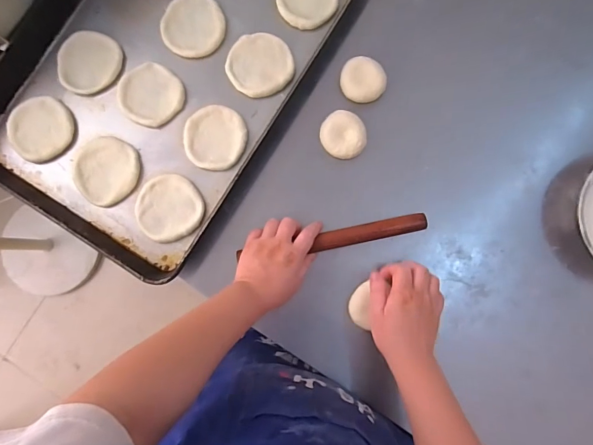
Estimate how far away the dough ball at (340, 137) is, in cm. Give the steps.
Edges: (343, 109), (343, 159)
Real size ≈ 7.7 cm
Size in pixels = 159 - 109 = 50 px
Focal length ≈ 380 px
Depth = focal length × real size / size in pixels = 380 × 7.7 / 50 = 58.5 cm
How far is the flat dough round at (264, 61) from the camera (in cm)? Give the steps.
Edges: (225, 66), (295, 66)
Real size ≈ 11.1 cm
Size in pixels = 295 - 225 = 70 px
Depth = focal length × real size / size in pixels = 380 × 11.1 / 70 = 60.3 cm
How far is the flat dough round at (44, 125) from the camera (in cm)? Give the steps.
Edges: (6, 129), (75, 129)
Real size ≈ 10.9 cm
Size in pixels = 75 - 6 = 69 px
Depth = focal length × real size / size in pixels = 380 × 10.9 / 69 = 60.0 cm
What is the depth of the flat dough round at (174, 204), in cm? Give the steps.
Edges: (134, 208), (205, 208)
Real size ≈ 10.8 cm
Size in pixels = 205 - 134 = 71 px
Depth = focal length × real size / size in pixels = 380 × 10.8 / 71 = 57.8 cm
